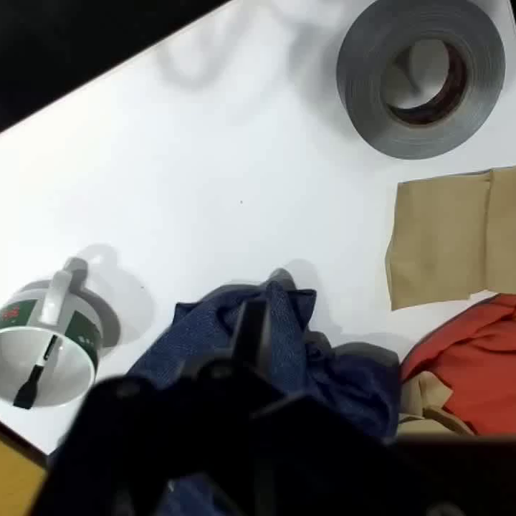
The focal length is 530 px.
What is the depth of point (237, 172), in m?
0.551
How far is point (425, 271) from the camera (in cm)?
66.3
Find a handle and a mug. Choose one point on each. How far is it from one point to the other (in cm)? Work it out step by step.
Handle: at (62, 278), depth: about 55.4 cm
Mug: at (46, 314), depth: about 52.5 cm
Offset across the image: about 3.5 cm
Depth offset = 55.4 - 52.5 = 2.9 cm
Total distance = sqrt(offset across the image^2 + depth offset^2) = sqrt(3.5^2 + 2.9^2) = 4.5 cm
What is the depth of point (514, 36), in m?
0.517
